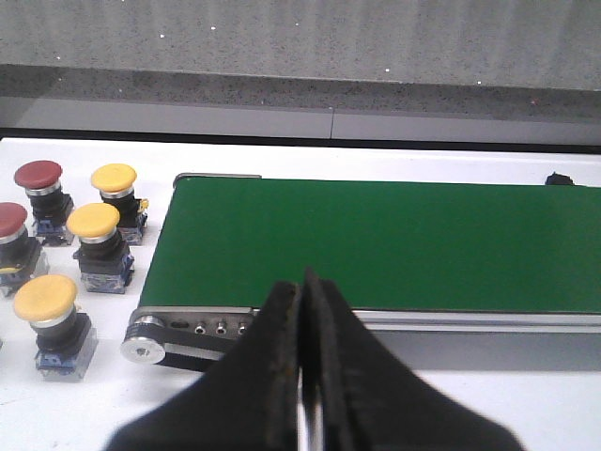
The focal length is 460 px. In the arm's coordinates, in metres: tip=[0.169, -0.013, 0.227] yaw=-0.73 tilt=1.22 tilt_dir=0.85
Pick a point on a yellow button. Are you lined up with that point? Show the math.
Yellow button: pixel (47, 296)
Spot straight below the gripper: below the picture
Error right in the picture: about -0.166 m
Error up in the picture: about 0.130 m
Picture right, in the arm's axes = (cos(yaw), sin(yaw)) = (cos(-0.73), sin(-0.73)) = (0.745, -0.667)
Picture up, in the arm's axes = (-sin(yaw), cos(yaw)) = (0.667, 0.745)
Move = error right * picture right + error up * picture up = -0.166 * (0.745, -0.667) + 0.130 * (0.667, 0.745) = (-0.037, 0.208) m
Target = tip + move = (0.169, -0.013) + (-0.037, 0.208) = (0.132, 0.195) m
Distance to move = sqrt((-0.037)^2 + 0.208^2) = 0.211 m
Lined up (within 0.02 m)? 0.211 >= 0.02, so no
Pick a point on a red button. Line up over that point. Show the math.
Red button: pixel (40, 174)
Spot straight below the gripper: below the picture
Error right in the picture: about -0.224 m
Error up in the picture: about 0.261 m
Picture right, in the arm's axes = (cos(yaw), sin(yaw)) = (cos(-0.73), sin(-0.73)) = (0.745, -0.667)
Picture up, in the arm's axes = (-sin(yaw), cos(yaw)) = (0.667, 0.745)
Move = error right * picture right + error up * picture up = -0.224 * (0.745, -0.667) + 0.261 * (0.667, 0.745) = (0.007, 0.344) m
Target = tip + move = (0.169, -0.013) + (0.007, 0.344) = (0.176, 0.331) m
Distance to move = sqrt(0.007^2 + 0.344^2) = 0.344 m
Lined up already (within 0.02 m)? 0.344 >= 0.02, so no
